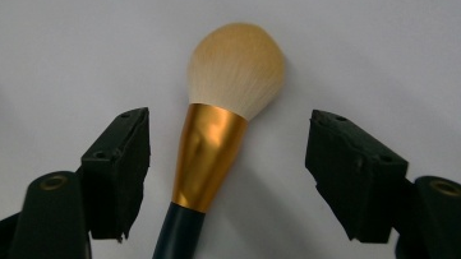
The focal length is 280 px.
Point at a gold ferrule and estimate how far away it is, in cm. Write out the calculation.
Position in the image: (213, 128)
Edges: (188, 206), (220, 108)
Size in the image = √((220 − 188)² + (206 − 108)²) = 103 px
Actual size ≈ 4.6 cm
Distance = focal length × actual size / size in the image = 280 × 4.6 / 103 = 12.5 cm
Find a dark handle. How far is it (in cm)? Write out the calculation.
Position in the image: (184, 221)
Edges: (161, 230), (197, 241)
Size in the image = √((197 − 161)² + (241 − 230)²) = 38 px
Actual size ≈ 1.7 cm
Distance = focal length × actual size / size in the image = 280 × 1.7 / 38 = 12.5 cm
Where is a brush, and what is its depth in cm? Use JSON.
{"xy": [236, 65], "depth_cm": 12.8}
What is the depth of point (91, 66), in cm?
17.0
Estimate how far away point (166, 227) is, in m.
0.12
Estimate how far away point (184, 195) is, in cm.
12.2
